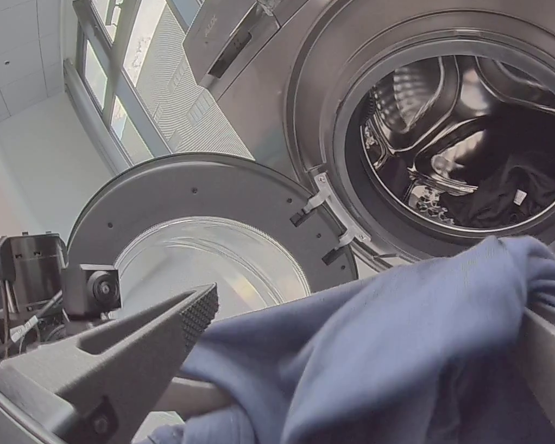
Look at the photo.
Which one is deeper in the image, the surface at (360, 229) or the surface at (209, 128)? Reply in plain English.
The surface at (209, 128) is further away.
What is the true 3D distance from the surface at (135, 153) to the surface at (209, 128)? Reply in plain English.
It's about 179.3 centimeters.
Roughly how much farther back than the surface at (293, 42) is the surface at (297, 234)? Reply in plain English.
By about 13.1 centimeters.
